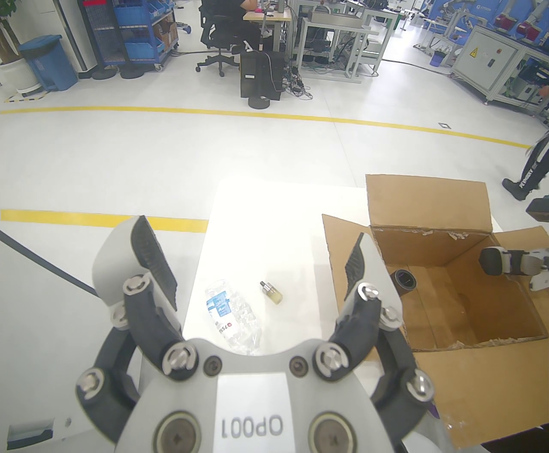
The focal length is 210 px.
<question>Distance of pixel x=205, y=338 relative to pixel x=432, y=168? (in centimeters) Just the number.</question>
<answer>235.3</answer>
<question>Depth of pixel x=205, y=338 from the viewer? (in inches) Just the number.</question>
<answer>17.0</answer>
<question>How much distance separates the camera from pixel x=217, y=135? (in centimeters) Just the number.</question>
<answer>192.7</answer>
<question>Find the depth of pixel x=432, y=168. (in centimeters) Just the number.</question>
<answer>184.4</answer>
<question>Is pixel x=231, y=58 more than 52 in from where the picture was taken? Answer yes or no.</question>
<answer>yes</answer>
